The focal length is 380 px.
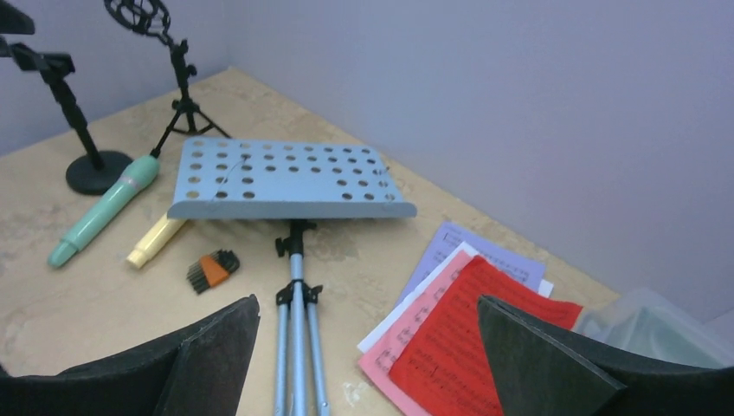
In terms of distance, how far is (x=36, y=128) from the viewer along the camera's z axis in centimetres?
70.9

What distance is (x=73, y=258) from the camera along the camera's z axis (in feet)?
1.878

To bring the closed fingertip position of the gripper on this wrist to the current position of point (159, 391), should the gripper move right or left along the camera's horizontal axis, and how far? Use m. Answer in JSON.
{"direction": "left", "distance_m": 0.041}

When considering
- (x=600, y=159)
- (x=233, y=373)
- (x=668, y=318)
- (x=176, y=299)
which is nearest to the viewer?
(x=233, y=373)

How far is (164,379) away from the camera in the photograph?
0.255 feet

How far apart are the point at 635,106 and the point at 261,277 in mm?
618

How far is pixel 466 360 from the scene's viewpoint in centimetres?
56.4

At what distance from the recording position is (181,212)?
1.795ft

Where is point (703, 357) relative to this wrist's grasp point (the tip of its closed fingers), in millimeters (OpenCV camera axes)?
(351, 117, 246)

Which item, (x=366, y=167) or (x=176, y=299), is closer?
(x=176, y=299)

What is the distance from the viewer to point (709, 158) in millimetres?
514

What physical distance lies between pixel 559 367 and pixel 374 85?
760mm

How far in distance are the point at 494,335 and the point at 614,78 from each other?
55.7 cm

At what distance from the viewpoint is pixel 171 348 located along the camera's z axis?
3.38 inches

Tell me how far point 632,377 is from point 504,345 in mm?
59

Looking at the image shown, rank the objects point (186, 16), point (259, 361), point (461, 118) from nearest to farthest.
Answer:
point (259, 361)
point (461, 118)
point (186, 16)

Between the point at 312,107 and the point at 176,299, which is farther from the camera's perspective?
the point at 312,107

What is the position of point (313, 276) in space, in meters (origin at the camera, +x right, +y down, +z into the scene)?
(-0.099, 0.106, 0.623)

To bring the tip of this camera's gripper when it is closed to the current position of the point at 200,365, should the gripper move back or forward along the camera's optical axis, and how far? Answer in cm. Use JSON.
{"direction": "back", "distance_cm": 5.3}

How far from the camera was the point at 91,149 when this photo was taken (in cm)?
63.8

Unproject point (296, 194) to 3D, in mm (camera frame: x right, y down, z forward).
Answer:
(-135, -31, 656)

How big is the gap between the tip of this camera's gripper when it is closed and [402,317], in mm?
470

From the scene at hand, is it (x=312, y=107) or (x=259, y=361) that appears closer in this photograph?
(x=259, y=361)

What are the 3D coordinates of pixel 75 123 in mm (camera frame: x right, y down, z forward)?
(-479, -143, 596)

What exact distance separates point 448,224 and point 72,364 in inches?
24.69

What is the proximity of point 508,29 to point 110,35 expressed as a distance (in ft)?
2.479

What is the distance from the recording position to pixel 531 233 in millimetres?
749
